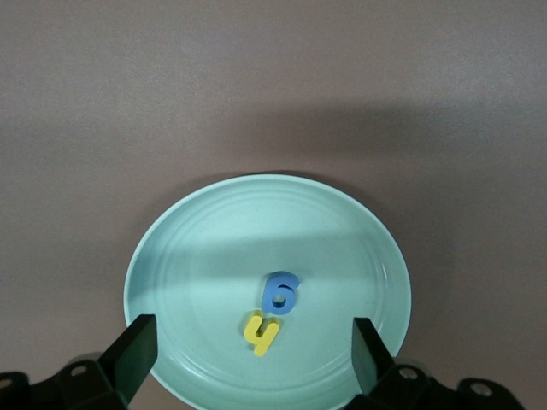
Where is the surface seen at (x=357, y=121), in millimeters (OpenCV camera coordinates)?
(55, -58, 221)

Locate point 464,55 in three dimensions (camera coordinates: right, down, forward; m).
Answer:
(0.121, -0.099, 0.211)

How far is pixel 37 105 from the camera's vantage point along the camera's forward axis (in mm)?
215

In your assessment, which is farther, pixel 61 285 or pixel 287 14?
pixel 61 285

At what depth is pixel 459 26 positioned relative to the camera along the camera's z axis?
0.21 metres

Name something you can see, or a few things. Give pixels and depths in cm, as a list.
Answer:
- green plate (171, 248): 23.6 cm

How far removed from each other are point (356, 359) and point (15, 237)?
0.819ft

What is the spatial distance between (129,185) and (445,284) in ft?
0.81

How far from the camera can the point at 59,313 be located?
25.8cm

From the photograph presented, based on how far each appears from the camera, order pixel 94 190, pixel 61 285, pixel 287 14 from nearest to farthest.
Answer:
1. pixel 287 14
2. pixel 94 190
3. pixel 61 285

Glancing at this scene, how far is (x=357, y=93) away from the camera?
0.22 metres

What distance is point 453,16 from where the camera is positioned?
8.05 inches

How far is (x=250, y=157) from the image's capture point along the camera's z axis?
0.23 metres

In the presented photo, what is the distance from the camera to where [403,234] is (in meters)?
0.24

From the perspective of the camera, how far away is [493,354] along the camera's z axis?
0.28 meters

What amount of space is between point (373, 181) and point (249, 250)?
101mm

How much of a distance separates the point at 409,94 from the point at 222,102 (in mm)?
123

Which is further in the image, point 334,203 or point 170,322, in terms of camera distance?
point 170,322
